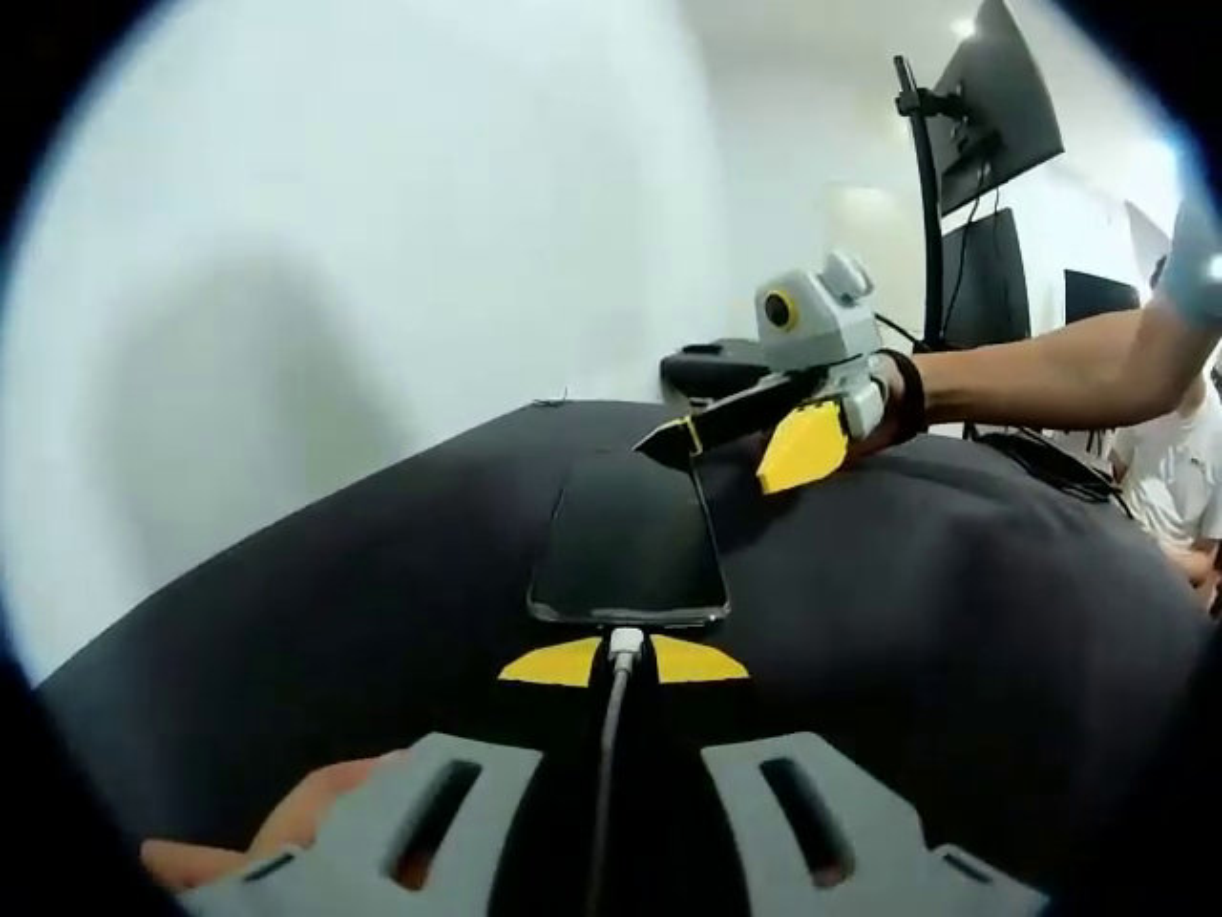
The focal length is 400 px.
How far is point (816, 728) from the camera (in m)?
0.09
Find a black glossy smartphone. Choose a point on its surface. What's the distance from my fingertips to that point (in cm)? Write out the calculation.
Where the fingertips would meet: pixel (610, 616), depth ≈ 12.4 cm
Black glossy smartphone: pixel (627, 537), depth ≈ 18.0 cm
Ahead = object depth - fingertip depth = 18.0 - 12.4 = 5.6 cm
Right of the fingertips ≈ 0.7 cm
Down from the fingertips ≈ -1.6 cm
Total distance = sqrt(ahead^2 + right^2 + down^2) = sqrt(5.6^2 + 0.7^2 + (-1.6)^2) = 5.9 cm
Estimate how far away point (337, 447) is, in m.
0.25
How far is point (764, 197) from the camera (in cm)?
150.4
